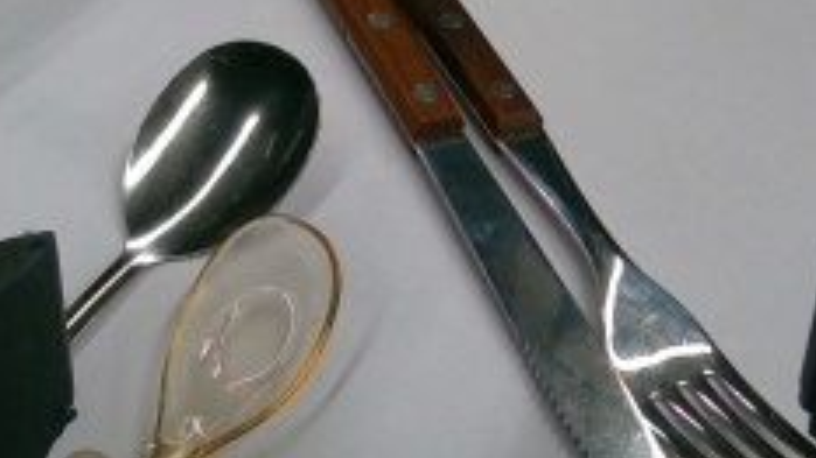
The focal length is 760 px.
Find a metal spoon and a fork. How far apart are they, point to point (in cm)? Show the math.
Metal spoon: at (211, 148), depth ≈ 15.8 cm
Fork: at (607, 277), depth ≈ 15.8 cm
Difference in the image plane ≈ 8.7 cm
Depth difference = 15.8 − 15.8 = 0.0 cm
Straight-line distance = √(difference in the image plane² + depth difference²) = √(8.7² + 0.0²) = 8.7 cm
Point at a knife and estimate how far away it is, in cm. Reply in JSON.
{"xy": [467, 194], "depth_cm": 16.6}
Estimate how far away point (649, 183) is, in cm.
18.1
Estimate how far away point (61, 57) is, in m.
0.19
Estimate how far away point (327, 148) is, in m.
0.18
